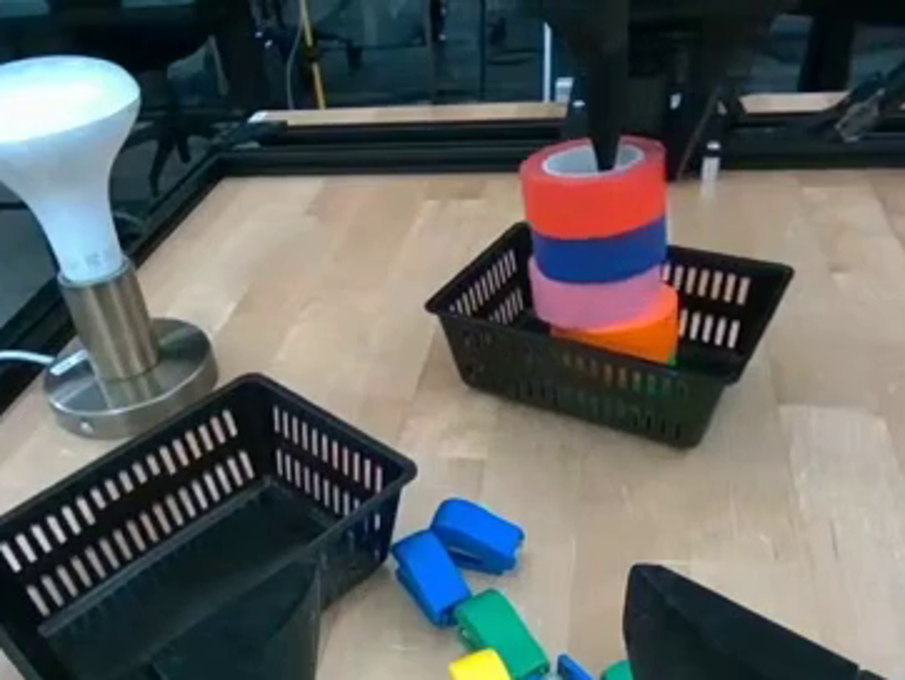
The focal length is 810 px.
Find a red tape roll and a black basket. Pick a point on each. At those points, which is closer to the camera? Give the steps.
Red tape roll: pixel (583, 201), depth ≈ 35.1 cm
Black basket: pixel (633, 396), depth ≈ 38.7 cm
Comparison: 35.1 < 38.7
Closer to the camera: red tape roll
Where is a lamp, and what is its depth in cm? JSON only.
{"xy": [33, 121], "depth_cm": 36.1}
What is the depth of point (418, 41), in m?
3.541
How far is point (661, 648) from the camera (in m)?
0.093
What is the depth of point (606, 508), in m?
0.372
